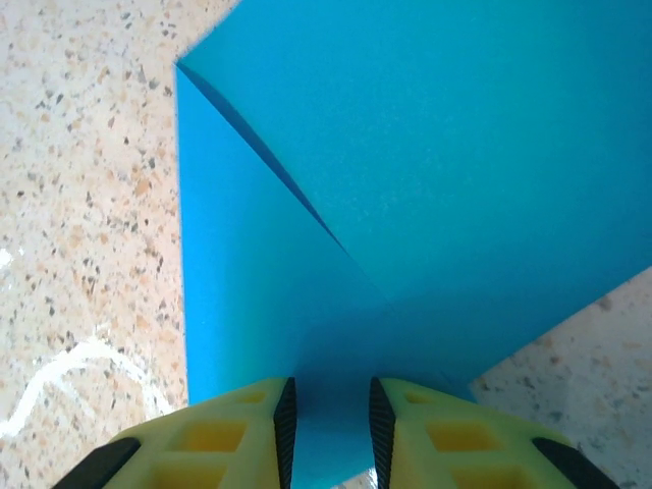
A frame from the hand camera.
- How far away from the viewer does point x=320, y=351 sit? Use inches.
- 3.6 in.
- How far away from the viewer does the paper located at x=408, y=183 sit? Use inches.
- 3.3 in.
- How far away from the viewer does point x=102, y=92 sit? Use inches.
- 4.3 in.
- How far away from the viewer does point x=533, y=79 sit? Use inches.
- 3.0 in.
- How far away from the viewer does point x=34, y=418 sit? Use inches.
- 5.0 in.
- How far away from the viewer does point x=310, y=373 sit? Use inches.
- 3.7 in.
